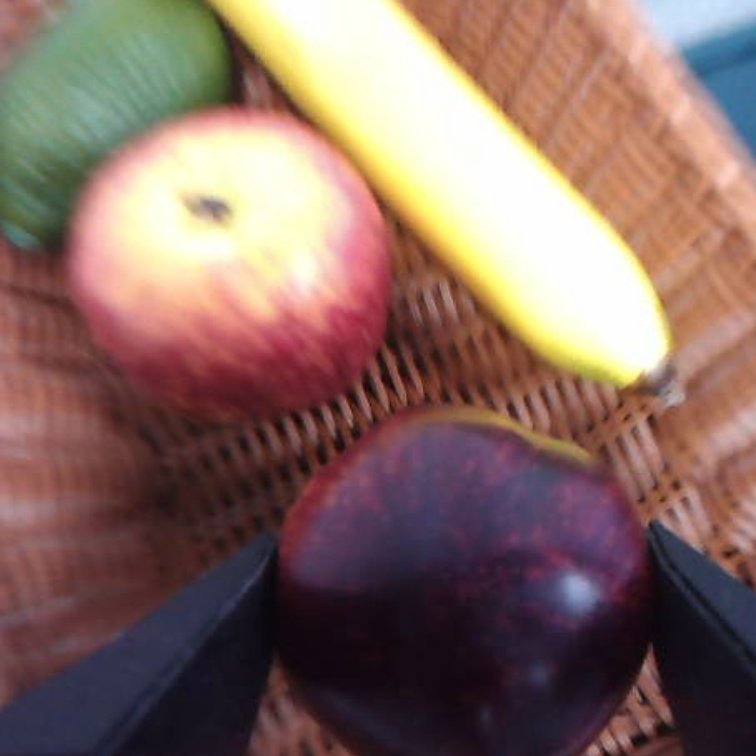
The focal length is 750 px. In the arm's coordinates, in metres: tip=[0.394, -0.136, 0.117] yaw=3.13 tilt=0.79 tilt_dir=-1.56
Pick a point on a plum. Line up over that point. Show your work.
Plum: pixel (462, 591)
Spot straight below the gripper: (471, 549)
Error right in the image ≈ -0.001 m
Error up in the image ≈ -0.011 m
Image right, in the arm's axes = (cos(yaw), sin(yaw)) = (cos(3.13), sin(3.13)) = (-1.000, 0.012)
Image up, in the arm's axes = (-sin(yaw), cos(yaw)) = (-0.012, -1.000)
Move = error right · image right + error up · image up = -0.001 · (-1.000, 0.012) + (-0.011) · (-0.012, -1.000) = (0.001, 0.011) m
Goal = tip + move = (0.394, -0.136) + (0.001, 0.011) = (0.395, -0.125) m
Length of the move = √(0.001² + 0.011²) = 0.011 m
Already lined up (within 0.02 m)? 0.011 < 0.02, so yes
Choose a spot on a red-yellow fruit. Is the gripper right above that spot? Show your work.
Red-yellow fruit: pixel (228, 258)
Spot straight below the gripper: (471, 549)
Error right in the image ≈ -0.049 m
Error up in the image ≈ 0.059 m
Image right, in the arm's axes = (cos(yaw), sin(yaw)) = (cos(3.13), sin(3.13)) = (-1.000, 0.012)
Image up, in the arm's axes = (-sin(yaw), cos(yaw)) = (-0.012, -1.000)
Move = error right · image right + error up · image up = -0.049 · (-1.000, 0.012) + 0.059 · (-0.012, -1.000) = (0.048, -0.060) m
Goal = tip + move = (0.394, -0.136) + (0.048, -0.060) = (0.442, -0.196) m
Length of the move = √(0.048² + (-0.060)²) = 0.077 m
Lined up (within 0.02 m)? 0.077 ≥ 0.02, so no
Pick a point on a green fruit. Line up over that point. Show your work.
Green fruit: pixel (95, 92)
Spot straight below the gripper: (471, 549)
Error right in the image ≈ -0.092 m
Error up in the image ≈ 0.116 m
Image right, in the arm's axes = (cos(yaw), sin(yaw)) = (cos(3.13), sin(3.13)) = (-1.000, 0.012)
Image up, in the arm's axes = (-sin(yaw), cos(yaw)) = (-0.012, -1.000)
Move = error right · image right + error up · image up = -0.092 · (-1.000, 0.012) + 0.116 · (-0.012, -1.000) = (0.091, -0.117) m
Goal = tip + move = (0.394, -0.136) + (0.091, -0.117) = (0.485, -0.253) m
Length of the move = √(0.091² + (-0.117)²) = 0.148 m
Already lined up (within 0.02 m)? 0.148 ≥ 0.02, so no
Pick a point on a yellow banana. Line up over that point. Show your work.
Yellow banana: pixel (453, 185)
Spot straight below the gripper: (471, 549)
Error right in the image ≈ -0.004 m
Error up in the image ≈ 0.098 m
Image right, in the arm's axes = (cos(yaw), sin(yaw)) = (cos(3.13), sin(3.13)) = (-1.000, 0.012)
Image up, in the arm's axes = (-sin(yaw), cos(yaw)) = (-0.012, -1.000)
Move = error right · image right + error up · image up = -0.004 · (-1.000, 0.012) + 0.098 · (-0.012, -1.000) = (0.003, -0.098) m
Goal = tip + move = (0.394, -0.136) + (0.003, -0.098) = (0.397, -0.234) m
Length of the move = √(0.003² + (-0.098)²) = 0.098 m
Already lined up (within 0.02 m)? 0.098 ≥ 0.02, so no
